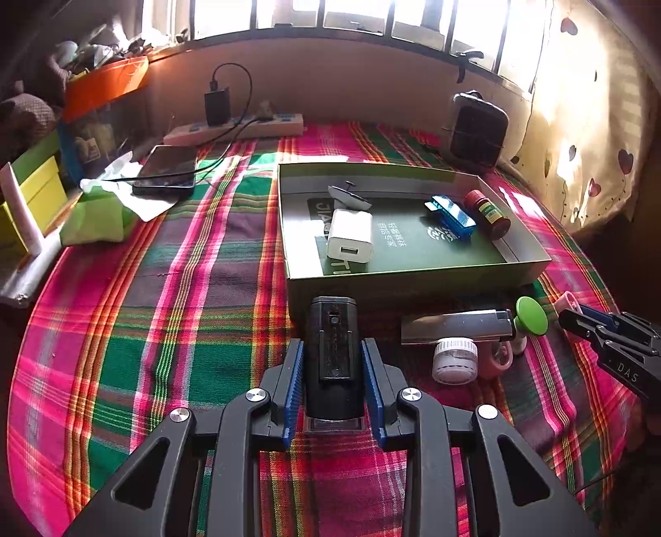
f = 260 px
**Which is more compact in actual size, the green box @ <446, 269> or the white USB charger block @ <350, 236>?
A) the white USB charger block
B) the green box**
A) the white USB charger block

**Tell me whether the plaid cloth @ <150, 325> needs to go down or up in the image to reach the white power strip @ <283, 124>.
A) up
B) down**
A) up

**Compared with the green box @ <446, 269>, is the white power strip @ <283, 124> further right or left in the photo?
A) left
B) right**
A) left

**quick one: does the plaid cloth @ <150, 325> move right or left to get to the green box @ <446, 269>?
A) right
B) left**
A) right

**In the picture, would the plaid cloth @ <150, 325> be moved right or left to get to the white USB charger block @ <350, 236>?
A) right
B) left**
A) right

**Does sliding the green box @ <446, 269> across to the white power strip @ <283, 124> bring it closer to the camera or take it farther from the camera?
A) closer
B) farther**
B) farther

